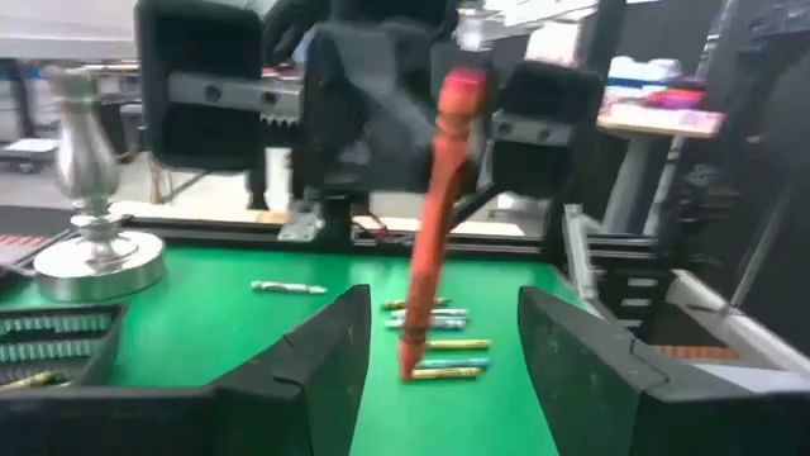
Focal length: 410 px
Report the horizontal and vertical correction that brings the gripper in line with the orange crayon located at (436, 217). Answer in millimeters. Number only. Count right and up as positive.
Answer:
[-3, 24]
